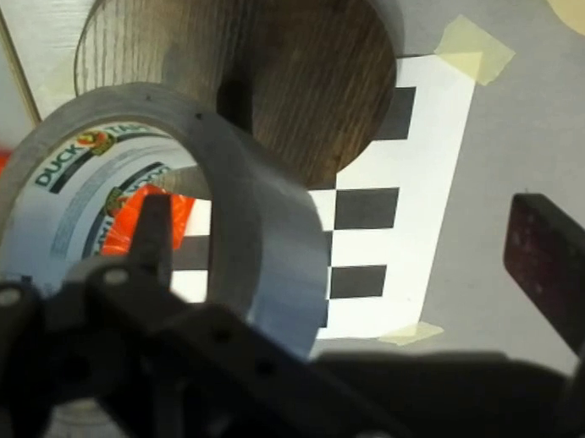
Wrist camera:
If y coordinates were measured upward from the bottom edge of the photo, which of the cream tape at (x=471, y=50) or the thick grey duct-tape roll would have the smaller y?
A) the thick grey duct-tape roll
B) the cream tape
A)
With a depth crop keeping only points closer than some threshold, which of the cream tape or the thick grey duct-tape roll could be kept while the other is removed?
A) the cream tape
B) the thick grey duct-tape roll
B)
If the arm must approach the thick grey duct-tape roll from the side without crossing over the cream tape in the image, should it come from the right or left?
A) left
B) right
A)
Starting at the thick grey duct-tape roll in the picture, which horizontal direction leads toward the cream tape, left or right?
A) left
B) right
B)
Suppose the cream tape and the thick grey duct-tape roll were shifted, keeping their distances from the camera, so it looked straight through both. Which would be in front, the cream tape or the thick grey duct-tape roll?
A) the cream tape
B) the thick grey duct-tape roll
B)
